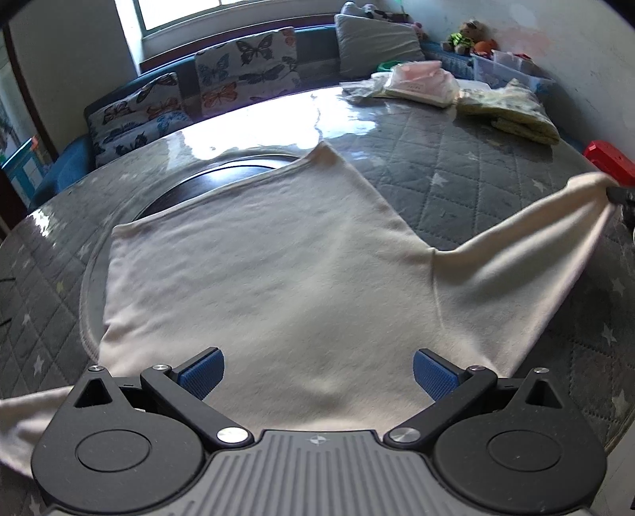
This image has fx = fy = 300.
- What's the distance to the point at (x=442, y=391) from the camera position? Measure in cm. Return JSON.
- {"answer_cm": 10.2}
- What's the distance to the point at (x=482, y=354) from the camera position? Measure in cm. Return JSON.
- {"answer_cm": 16.9}
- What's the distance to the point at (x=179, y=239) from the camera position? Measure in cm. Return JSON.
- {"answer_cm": 28.0}
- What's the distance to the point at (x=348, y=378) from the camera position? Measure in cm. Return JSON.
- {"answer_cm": 17.0}
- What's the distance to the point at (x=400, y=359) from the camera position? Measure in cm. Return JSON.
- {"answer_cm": 17.2}
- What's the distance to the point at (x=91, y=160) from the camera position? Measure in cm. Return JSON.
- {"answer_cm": 121.5}
